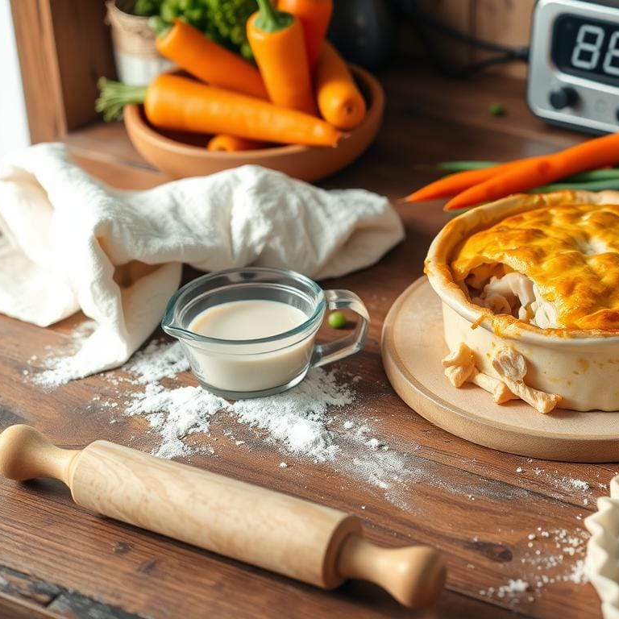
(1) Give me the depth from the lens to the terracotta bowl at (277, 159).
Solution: It's roughly 129.6 cm from the lens.
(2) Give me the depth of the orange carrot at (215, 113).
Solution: It's roughly 132.0 cm from the lens.
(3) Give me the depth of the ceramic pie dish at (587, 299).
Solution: It's roughly 106.2 cm from the lens.
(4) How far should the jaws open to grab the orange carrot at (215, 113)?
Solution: Approximately 3.5 cm.
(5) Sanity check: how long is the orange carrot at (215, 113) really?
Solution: around 19.1 cm
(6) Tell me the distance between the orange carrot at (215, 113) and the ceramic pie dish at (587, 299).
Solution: Just about 41.2 cm.
